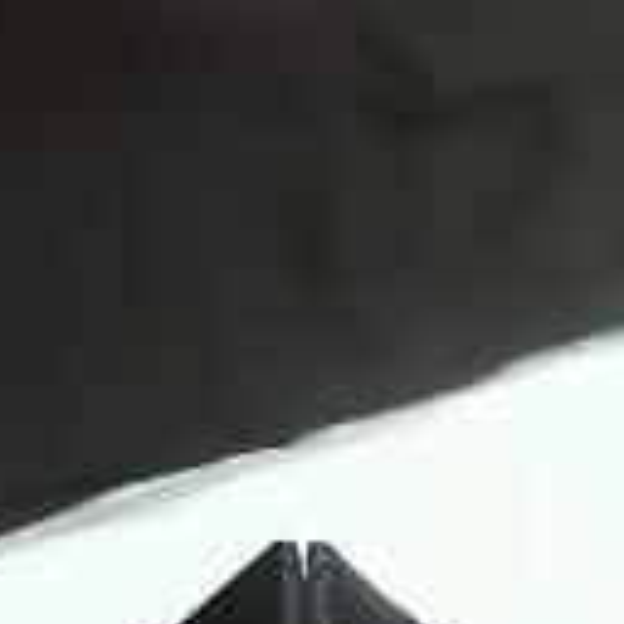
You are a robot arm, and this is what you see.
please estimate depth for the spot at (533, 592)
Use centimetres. 37.7cm
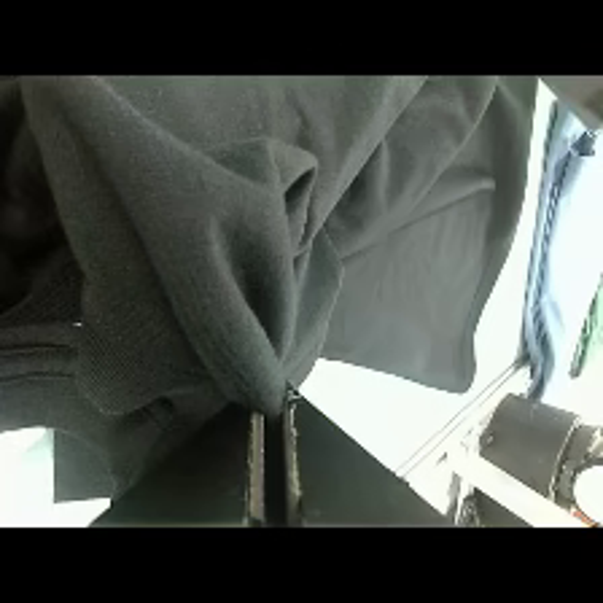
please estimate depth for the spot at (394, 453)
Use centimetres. 50.6cm
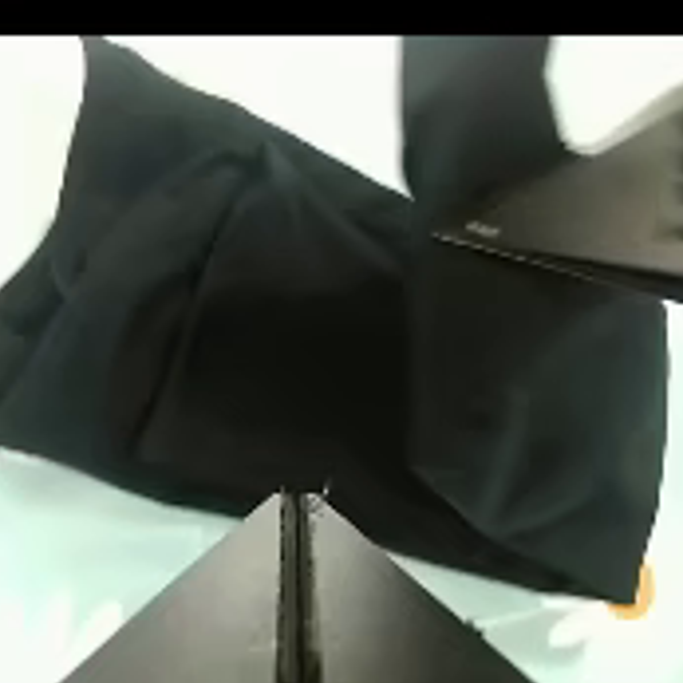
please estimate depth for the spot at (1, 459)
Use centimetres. 35.6cm
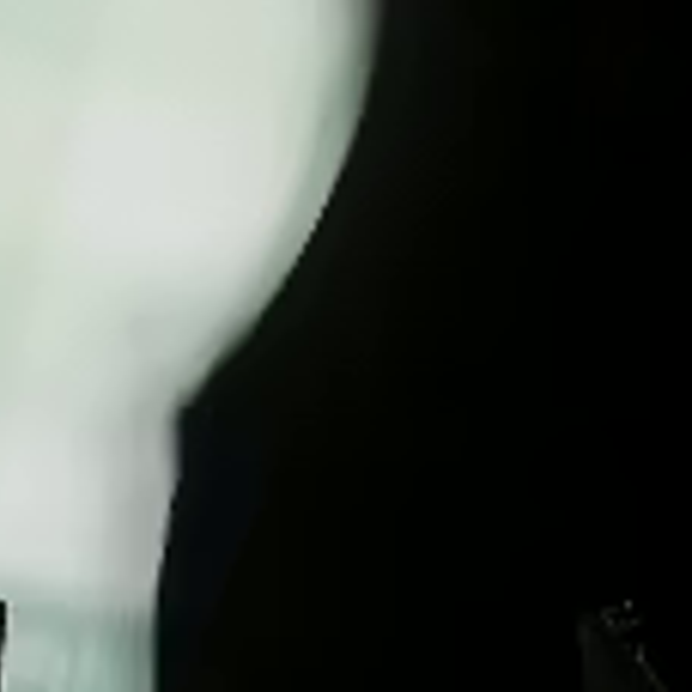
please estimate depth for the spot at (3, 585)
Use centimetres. 28.3cm
